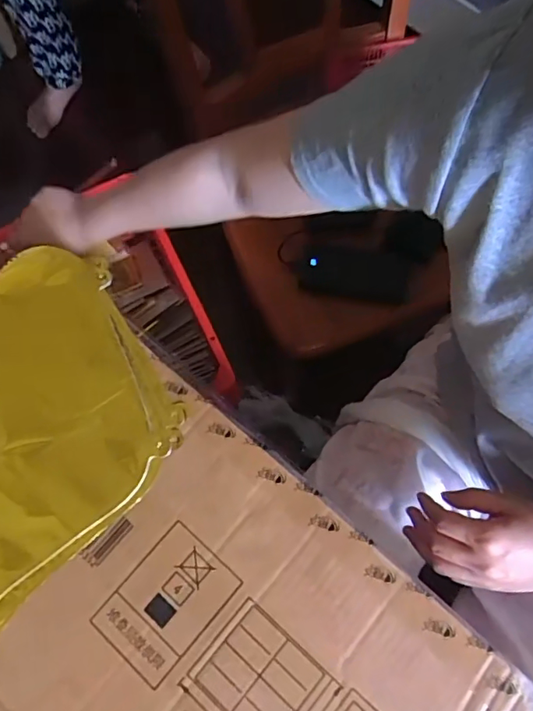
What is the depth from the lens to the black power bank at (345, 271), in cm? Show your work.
Edge pixels: (293, 265), (409, 282)
Physical span across the line of sight ≈ 17.6 cm
Span in pixels = sqrt((409 - 293)^2 + (282 - 265)^2) = 117 px
Focal length ≈ 530 px
Distance from the camera = focal length * physical span / span in pixels = 530 * 17.6 / 117 = 79.7 cm
